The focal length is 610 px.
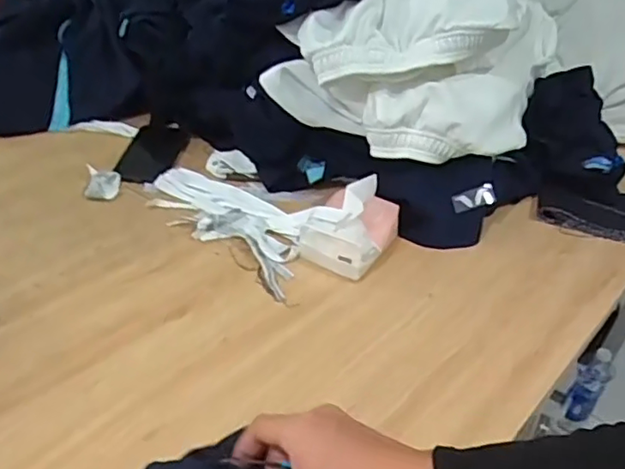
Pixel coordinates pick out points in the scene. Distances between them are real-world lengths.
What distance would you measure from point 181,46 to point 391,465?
751mm

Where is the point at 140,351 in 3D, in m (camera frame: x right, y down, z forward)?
(-0.181, 0.124, 0.653)

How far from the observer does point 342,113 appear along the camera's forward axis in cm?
85.0

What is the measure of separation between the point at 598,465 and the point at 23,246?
0.674 metres

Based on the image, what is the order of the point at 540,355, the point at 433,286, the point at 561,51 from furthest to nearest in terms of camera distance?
1. the point at 561,51
2. the point at 433,286
3. the point at 540,355

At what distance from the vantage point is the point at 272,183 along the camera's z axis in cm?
92.4

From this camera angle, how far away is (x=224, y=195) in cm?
87.2

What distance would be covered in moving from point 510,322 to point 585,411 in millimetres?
900

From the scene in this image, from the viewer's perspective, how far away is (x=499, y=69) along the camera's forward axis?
2.761 feet

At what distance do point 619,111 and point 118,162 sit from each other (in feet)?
2.921

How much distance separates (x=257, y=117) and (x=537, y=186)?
44.3 cm

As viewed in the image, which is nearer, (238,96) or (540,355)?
(540,355)

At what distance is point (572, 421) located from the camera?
1470mm

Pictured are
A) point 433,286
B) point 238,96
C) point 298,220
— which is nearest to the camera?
point 433,286

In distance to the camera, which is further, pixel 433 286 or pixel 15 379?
pixel 433 286

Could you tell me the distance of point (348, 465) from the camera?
430 millimetres

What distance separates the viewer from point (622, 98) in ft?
3.604

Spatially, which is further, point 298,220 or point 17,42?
point 17,42

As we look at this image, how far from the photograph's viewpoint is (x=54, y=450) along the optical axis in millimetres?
555

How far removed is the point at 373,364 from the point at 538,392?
17.8cm

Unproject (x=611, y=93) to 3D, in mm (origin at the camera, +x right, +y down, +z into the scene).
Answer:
(559, -263, 1100)

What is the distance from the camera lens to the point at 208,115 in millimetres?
952

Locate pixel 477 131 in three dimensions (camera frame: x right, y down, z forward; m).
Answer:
(0.226, -0.141, 0.816)
